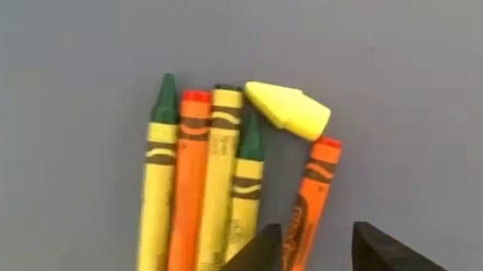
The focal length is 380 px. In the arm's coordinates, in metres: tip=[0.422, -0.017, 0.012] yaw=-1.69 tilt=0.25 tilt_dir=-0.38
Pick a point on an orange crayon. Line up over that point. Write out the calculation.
Orange crayon: at (326, 147)
Where the gripper would land: (312, 237)
Error right in the picture ≈ 0.004 m
Error up in the picture ≈ 0.029 m
Picture right, in the arm's axes = (cos(yaw), sin(yaw)) = (cos(-1.69), sin(-1.69)) = (-0.119, -0.993)
Picture up, in the arm's axes = (-sin(yaw), cos(yaw)) = (0.993, -0.119)
Move = error right · picture right + error up · picture up = 0.004 · (-0.119, -0.993) + 0.029 · (0.993, -0.119) = (0.028, -0.007) m
Target = tip + move = (0.422, -0.017) + (0.028, -0.007) = (0.450, -0.024) m
Length of the move = √(0.028² + (-0.007)²) = 0.029 m
Lined up already (within 0.02 m)? 0.029 ≥ 0.02, so no
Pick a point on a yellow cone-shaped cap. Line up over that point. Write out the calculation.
Yellow cone-shaped cap: at (298, 115)
Where the gripper would land: (312, 237)
Error right in the picture ≈ -0.006 m
Error up in the picture ≈ 0.038 m
Picture right, in the arm's axes = (cos(yaw), sin(yaw)) = (cos(-1.69), sin(-1.69)) = (-0.119, -0.993)
Picture up, in the arm's axes = (-sin(yaw), cos(yaw)) = (0.993, -0.119)
Move = error right · picture right + error up · picture up = -0.006 · (-0.119, -0.993) + 0.038 · (0.993, -0.119) = (0.038, 0.001) m
Target = tip + move = (0.422, -0.017) + (0.038, 0.001) = (0.460, -0.016) m
Length of the move = √(0.038² + 0.001²) = 0.038 m
Lined up already (within 0.02 m)? 0.038 ≥ 0.02, so no
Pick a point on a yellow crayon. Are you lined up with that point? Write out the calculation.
Yellow crayon: at (163, 116)
Where the gripper would land: (312, 237)
Error right in the picture ≈ -0.045 m
Error up in the picture ≈ 0.038 m
Picture right, in the arm's axes = (cos(yaw), sin(yaw)) = (cos(-1.69), sin(-1.69)) = (-0.119, -0.993)
Picture up, in the arm's axes = (-sin(yaw), cos(yaw)) = (0.993, -0.119)
Move = error right · picture right + error up · picture up = -0.045 · (-0.119, -0.993) + 0.038 · (0.993, -0.119) = (0.043, 0.040) m
Target = tip + move = (0.422, -0.017) + (0.043, 0.040) = (0.465, 0.023) m
Length of the move = √(0.043² + 0.040²) = 0.059 m
Lined up (within 0.02 m)? 0.059 ≥ 0.02, so no
